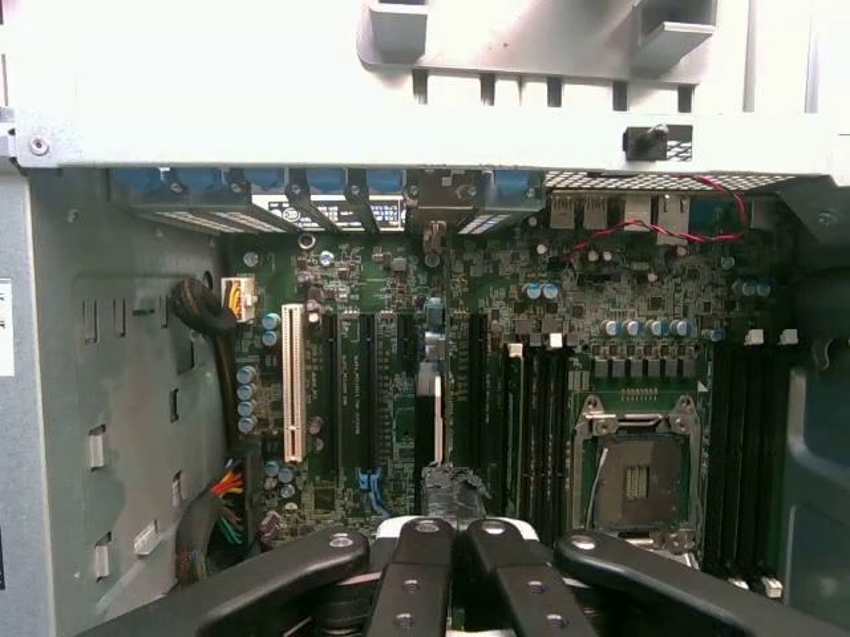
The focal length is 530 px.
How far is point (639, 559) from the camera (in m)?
0.096
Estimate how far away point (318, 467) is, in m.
0.299
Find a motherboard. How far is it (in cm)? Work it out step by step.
Pixel: (511, 354)
Endpoints: (237, 366), (712, 374)
Size in pixels = sqrt((712 - 237)^2 + (374 - 366)^2) = 475 px
Actual size: about 27.4 cm
Depth = focal length * actual size / size in pixels = 530 * 27.4 / 475 = 30.6 cm
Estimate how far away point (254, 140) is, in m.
0.138
